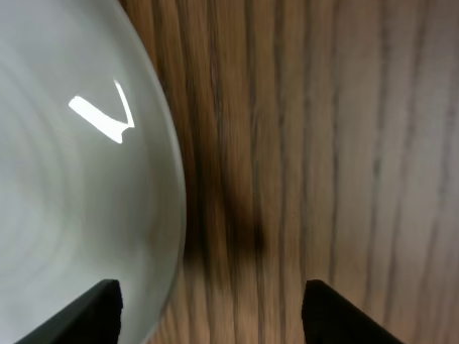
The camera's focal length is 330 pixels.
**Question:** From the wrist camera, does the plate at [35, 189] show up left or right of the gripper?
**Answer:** left

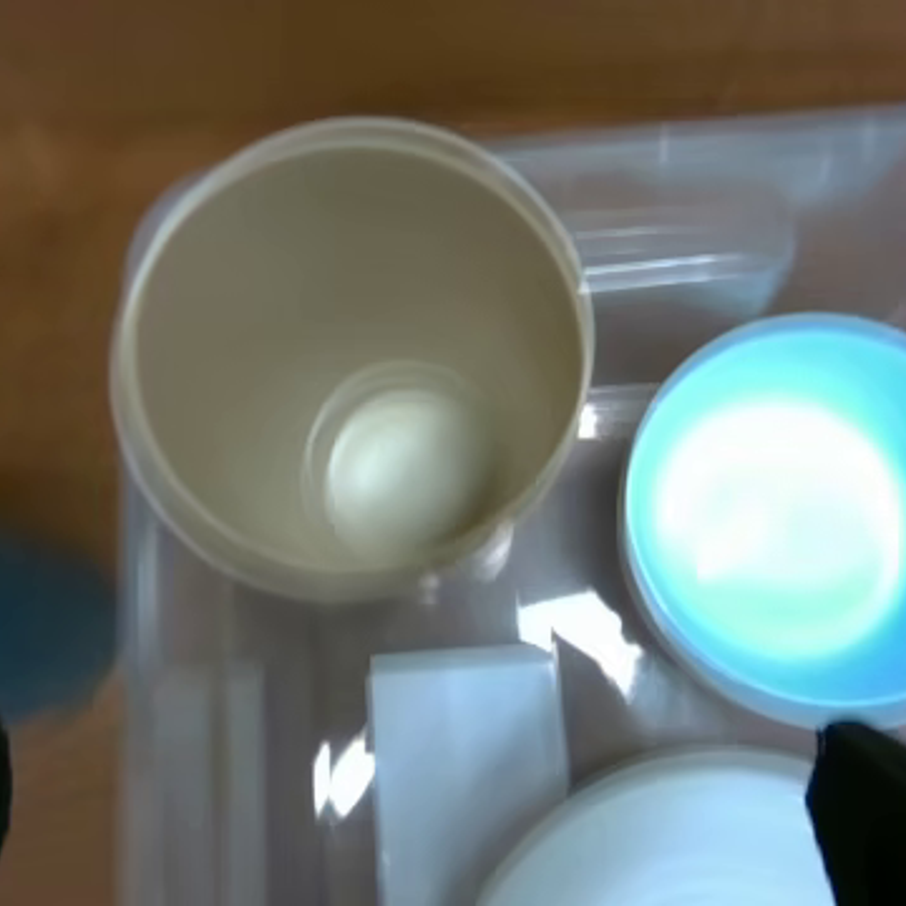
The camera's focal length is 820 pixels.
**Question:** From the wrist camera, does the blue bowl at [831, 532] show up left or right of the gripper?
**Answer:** right

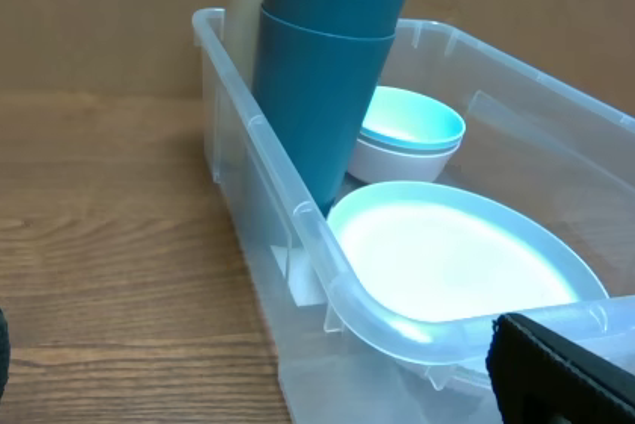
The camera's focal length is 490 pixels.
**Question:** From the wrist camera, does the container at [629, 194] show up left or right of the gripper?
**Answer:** right

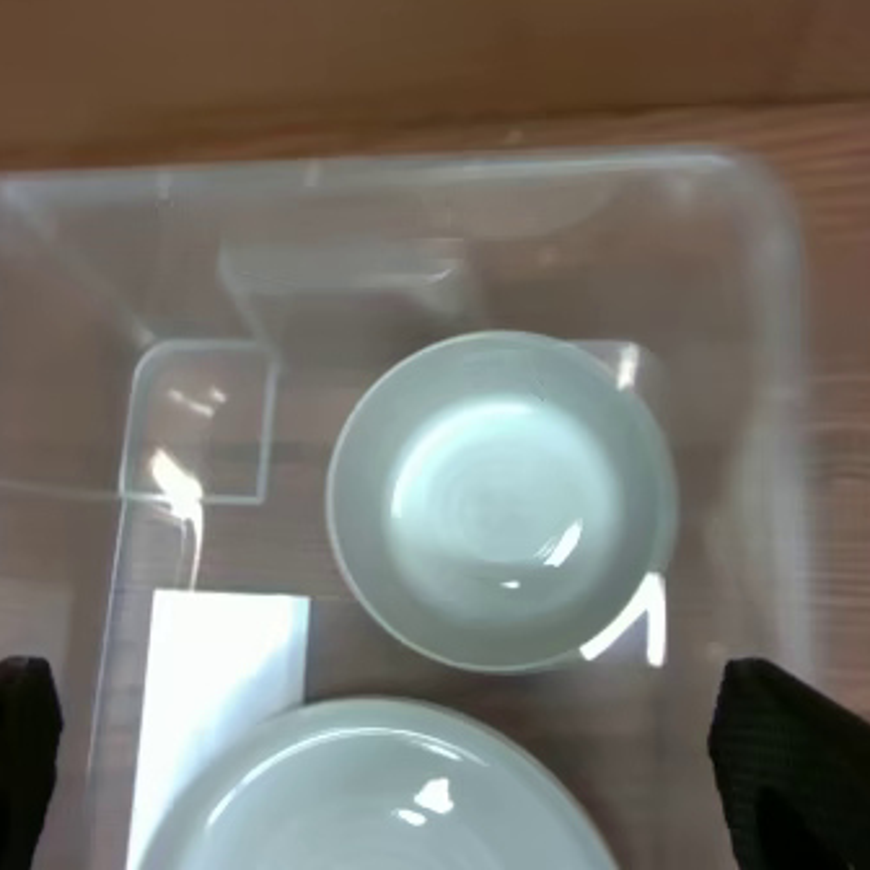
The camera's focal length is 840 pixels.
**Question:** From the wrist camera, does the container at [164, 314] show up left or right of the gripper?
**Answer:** left

